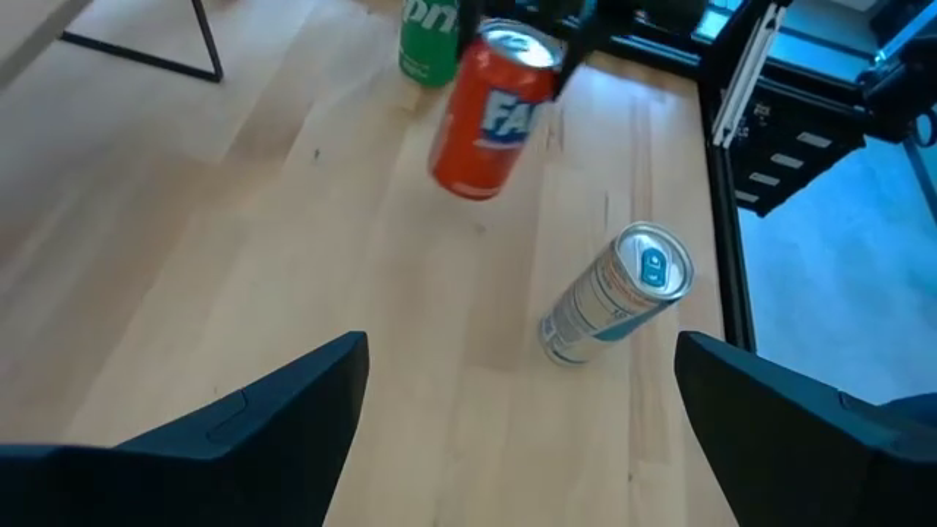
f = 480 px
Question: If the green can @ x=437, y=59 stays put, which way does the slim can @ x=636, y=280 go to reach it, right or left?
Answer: left

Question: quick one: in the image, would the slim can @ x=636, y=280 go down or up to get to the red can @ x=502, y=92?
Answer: up

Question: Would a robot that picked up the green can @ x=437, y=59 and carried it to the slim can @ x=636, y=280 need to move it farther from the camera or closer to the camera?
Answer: closer

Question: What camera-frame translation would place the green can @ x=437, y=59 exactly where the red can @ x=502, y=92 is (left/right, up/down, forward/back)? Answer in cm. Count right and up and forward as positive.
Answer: (+5.5, -9.0, -15.4)

